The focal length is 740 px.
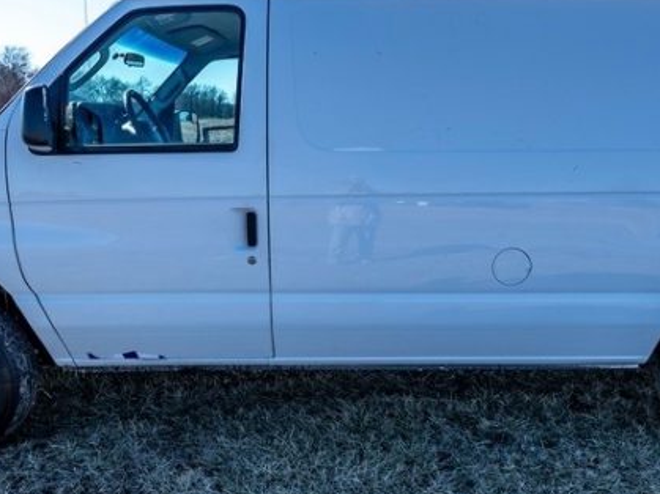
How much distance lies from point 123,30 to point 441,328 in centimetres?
207

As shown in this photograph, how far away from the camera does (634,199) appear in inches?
134

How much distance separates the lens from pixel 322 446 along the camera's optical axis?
3716mm

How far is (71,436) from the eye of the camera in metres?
3.81

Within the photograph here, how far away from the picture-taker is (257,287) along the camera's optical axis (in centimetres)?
352

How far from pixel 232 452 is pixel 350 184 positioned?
1460 millimetres

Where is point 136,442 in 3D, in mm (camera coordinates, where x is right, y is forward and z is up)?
(-978, 3751, -1000)

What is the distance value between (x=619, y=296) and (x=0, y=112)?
10.0ft

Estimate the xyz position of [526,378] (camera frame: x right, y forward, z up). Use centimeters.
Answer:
(123, 452, -82)

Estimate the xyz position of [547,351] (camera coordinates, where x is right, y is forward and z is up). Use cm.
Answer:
(108, 358, -52)

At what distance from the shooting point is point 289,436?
12.5 feet

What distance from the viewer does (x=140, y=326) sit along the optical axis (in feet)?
11.7

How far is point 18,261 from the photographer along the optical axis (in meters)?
3.52

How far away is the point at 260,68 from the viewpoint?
348 cm

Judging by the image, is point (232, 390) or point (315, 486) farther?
point (232, 390)

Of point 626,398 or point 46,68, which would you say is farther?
point 626,398

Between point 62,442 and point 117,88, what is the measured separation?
1780 mm

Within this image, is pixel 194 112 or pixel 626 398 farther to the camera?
pixel 626 398

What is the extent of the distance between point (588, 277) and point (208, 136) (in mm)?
1923

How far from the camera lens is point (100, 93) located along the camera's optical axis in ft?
11.8

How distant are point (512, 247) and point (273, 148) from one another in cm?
121
